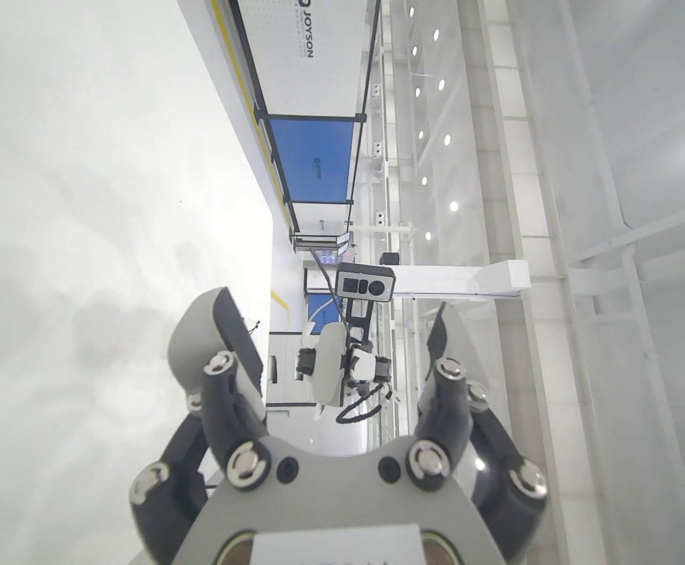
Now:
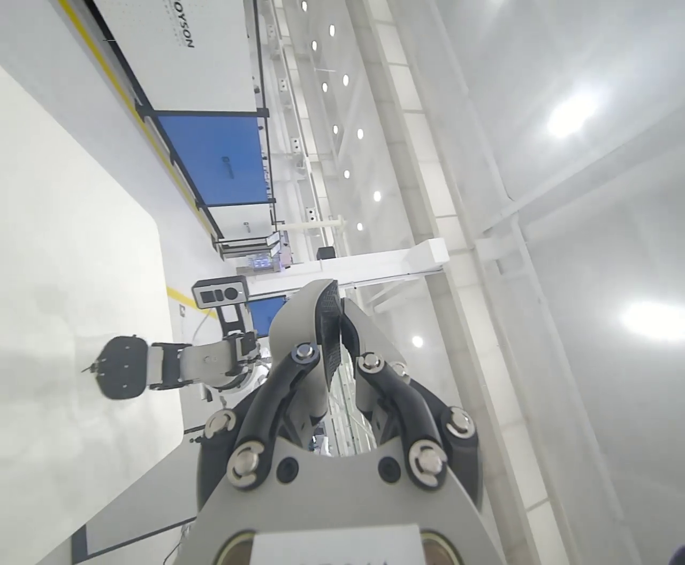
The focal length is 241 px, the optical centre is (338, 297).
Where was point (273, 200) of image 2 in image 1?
[350, 201]
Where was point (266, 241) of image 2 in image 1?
[336, 239]
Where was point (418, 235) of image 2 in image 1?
[495, 254]
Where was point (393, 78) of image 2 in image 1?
[497, 84]
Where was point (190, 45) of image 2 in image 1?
[310, 55]
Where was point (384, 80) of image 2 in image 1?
[486, 86]
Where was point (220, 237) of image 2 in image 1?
[296, 231]
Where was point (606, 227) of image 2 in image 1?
out of view
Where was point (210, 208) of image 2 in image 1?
[294, 204]
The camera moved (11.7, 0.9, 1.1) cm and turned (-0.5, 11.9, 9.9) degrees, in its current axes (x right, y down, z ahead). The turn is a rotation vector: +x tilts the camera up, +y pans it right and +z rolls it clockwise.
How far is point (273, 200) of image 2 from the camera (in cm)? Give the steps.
Match in image 1: (350, 201)
Lens distortion: small
Without the rotation = (350, 201) rotated by (0.5, -11.9, -9.9) degrees = (282, 200)
Parallax in x = 282 - 273 = 9 px, too small to triangulate
Depth ≈ 302.5 cm
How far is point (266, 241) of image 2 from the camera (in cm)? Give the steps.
Match in image 1: (336, 239)
Lens distortion: small
Without the rotation = (336, 239) rotated by (0.5, -11.9, -9.9) degrees = (275, 241)
Parallax in x = 275 - 266 = 9 px, too small to triangulate
Depth ≈ 366.1 cm
